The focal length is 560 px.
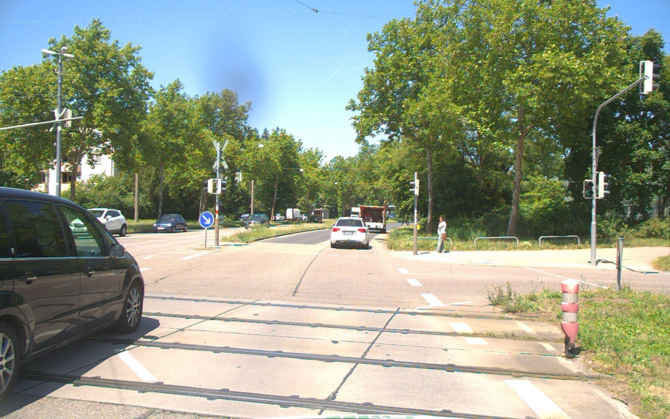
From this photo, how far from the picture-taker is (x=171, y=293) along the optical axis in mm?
10489

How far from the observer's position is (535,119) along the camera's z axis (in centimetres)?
2764

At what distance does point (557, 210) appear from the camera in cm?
3302

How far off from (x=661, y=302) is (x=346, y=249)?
1651 centimetres

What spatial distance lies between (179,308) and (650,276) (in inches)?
538

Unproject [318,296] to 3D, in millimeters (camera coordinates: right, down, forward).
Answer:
(-413, 1604, 10474)

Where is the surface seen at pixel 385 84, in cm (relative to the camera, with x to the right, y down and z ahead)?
(272, -700, 3407)

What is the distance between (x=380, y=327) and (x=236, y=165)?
61038 mm

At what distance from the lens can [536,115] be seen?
87.9 feet

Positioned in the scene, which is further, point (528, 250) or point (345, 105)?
point (345, 105)

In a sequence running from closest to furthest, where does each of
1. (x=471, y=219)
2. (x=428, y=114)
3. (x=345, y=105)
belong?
(x=428, y=114)
(x=345, y=105)
(x=471, y=219)

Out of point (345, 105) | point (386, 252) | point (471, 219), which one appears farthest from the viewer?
point (471, 219)

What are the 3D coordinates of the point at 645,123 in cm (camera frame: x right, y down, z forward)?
(1733, -446, 3198)

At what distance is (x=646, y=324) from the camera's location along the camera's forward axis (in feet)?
27.1

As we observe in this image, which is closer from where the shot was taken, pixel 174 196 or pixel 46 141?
pixel 46 141

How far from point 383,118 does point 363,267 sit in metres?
18.9

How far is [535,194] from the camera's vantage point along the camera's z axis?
40.4 meters

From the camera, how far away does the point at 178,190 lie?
67.9 metres

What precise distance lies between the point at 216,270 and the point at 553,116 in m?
17.7

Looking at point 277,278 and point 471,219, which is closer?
point 277,278

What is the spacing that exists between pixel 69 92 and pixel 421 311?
123 ft

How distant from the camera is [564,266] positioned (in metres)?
18.9

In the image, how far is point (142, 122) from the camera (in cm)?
4256
